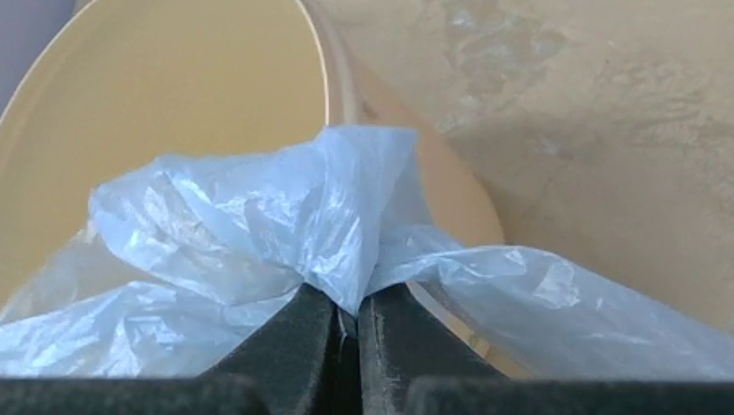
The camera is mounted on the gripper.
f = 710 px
- What is the distance between the camera and pixel 253,189? Round it.
- Roughly 13 cm.
- How far from the camera would you say pixel 594,257 is? Round it.
- Depth: 44 cm.
- Which has the lower depth value, pixel 469,279 or pixel 681,121?
- Pixel 469,279 is closest.
- Please tell me the depth of pixel 80,62 as seen from the camera. Round it.
- Looks like 40 cm.
- Camera distance of pixel 703,56? Round it.
- Its depth is about 45 cm.
- At what distance from the camera does pixel 163,78 appear? Round it.
- The camera is 42 cm from pixel 163,78.
- Calculate the distance from pixel 253,189 to pixel 594,257. Round it.
- ~36 cm
